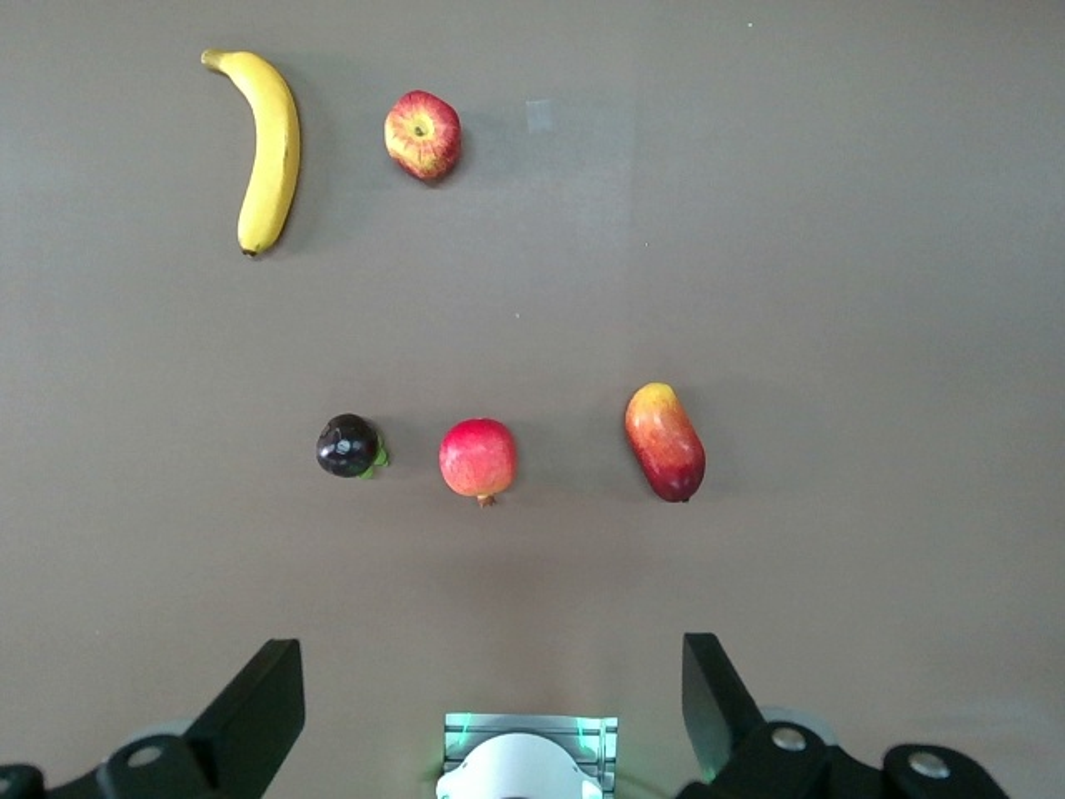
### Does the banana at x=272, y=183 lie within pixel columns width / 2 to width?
no

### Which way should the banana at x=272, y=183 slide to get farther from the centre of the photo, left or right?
left

